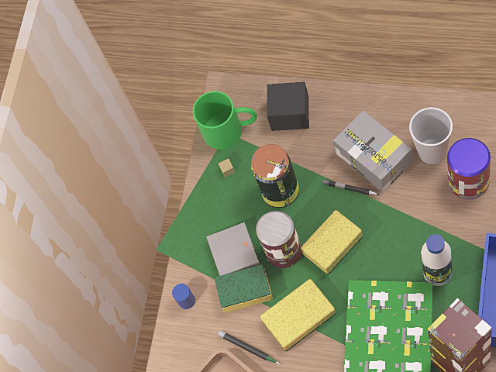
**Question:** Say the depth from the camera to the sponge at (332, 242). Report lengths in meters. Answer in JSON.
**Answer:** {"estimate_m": 2.18}

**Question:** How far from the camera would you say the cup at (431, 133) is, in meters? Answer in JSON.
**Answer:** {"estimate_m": 2.25}

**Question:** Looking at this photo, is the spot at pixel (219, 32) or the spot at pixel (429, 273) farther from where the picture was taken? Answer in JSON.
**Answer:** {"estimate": "spot at pixel (219, 32)"}

